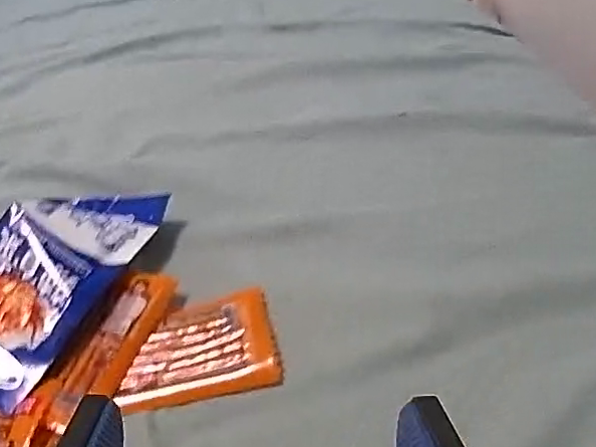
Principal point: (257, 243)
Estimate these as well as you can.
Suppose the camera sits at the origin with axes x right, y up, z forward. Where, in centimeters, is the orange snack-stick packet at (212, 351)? (-2.4, -5.1, 32.7)
